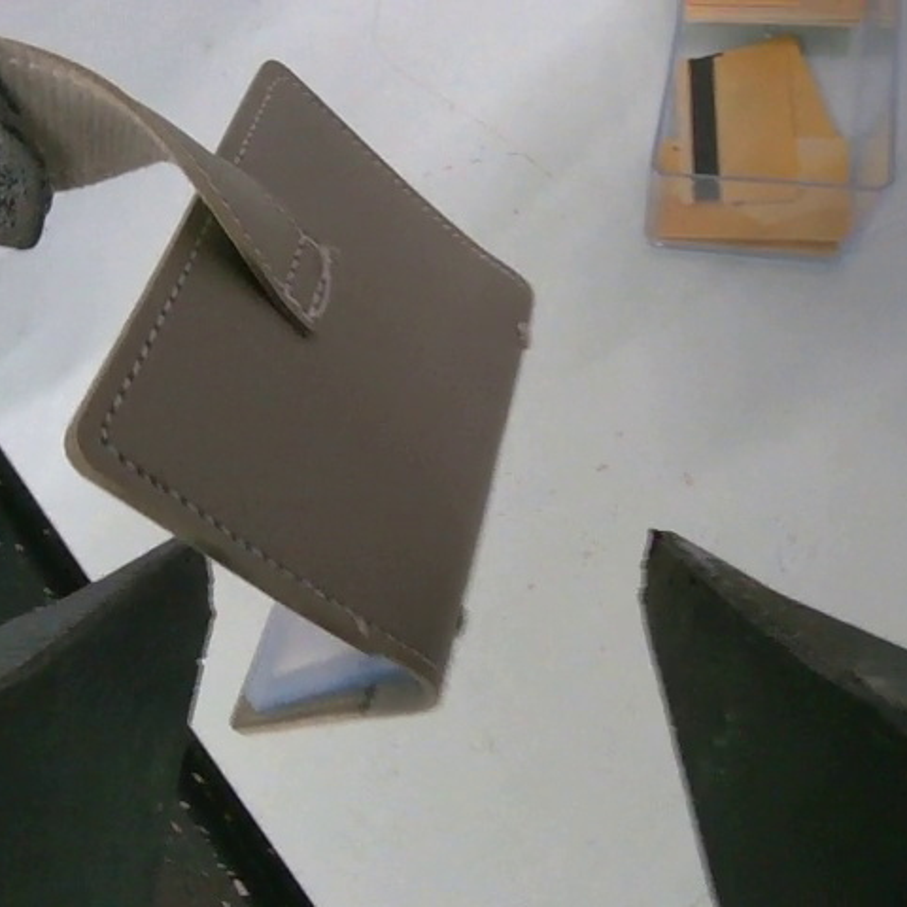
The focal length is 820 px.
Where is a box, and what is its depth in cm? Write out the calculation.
Pixel: (773, 136)
Edge pixels: (660, 117), (894, 131)
Size in pixels = sqrt((894 - 660)^2 + (131 - 117)^2) = 234 px
Real size: about 10.9 cm
Depth = focal length * real size / size in pixels = 820 * 10.9 / 234 = 38.2 cm
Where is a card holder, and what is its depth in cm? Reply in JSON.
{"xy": [295, 410], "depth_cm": 12.3}
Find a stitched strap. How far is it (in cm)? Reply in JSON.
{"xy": [101, 136], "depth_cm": 10.6}
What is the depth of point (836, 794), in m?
0.080
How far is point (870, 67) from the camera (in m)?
0.402
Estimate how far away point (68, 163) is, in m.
0.108
